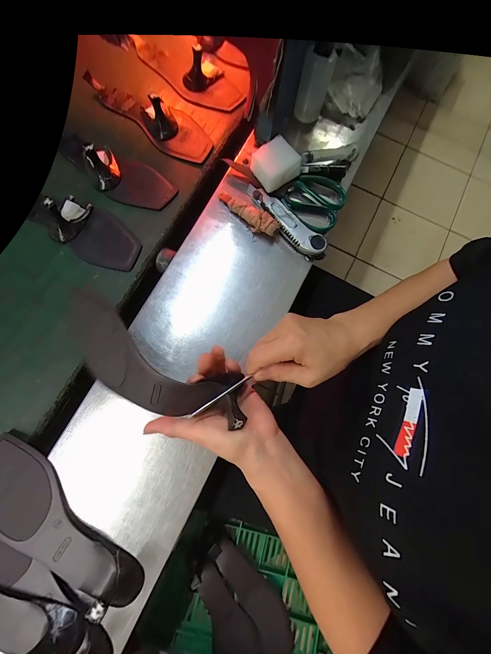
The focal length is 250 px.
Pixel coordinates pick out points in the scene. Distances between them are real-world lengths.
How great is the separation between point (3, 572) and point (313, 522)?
1.191 ft

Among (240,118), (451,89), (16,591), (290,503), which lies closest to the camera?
(290,503)

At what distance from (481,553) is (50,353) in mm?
545

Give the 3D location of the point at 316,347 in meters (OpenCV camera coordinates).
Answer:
(0.072, 0.020, 0.258)

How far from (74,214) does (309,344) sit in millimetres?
421

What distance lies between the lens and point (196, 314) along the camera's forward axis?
0.377 metres

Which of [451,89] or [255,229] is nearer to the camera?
[255,229]

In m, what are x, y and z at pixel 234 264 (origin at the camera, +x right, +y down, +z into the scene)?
(-0.017, -0.098, 0.398)

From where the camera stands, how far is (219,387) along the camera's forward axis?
26.1 centimetres

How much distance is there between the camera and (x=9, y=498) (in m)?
0.315

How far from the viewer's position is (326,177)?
1.414 feet

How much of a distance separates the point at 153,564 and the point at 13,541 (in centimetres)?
16.7

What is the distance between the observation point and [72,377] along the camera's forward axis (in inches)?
14.51

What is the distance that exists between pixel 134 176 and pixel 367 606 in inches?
24.47

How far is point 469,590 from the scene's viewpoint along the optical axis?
21.0 centimetres

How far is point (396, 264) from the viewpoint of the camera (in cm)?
155.2

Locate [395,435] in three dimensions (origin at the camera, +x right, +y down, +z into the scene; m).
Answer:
(0.119, 0.086, 0.200)

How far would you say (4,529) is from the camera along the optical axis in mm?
305

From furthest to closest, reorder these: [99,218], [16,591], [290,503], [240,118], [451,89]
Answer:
1. [451,89]
2. [240,118]
3. [99,218]
4. [16,591]
5. [290,503]

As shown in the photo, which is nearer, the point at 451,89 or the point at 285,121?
the point at 285,121

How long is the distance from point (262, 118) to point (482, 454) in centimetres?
53.4

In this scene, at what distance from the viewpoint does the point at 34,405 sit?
1.182 feet
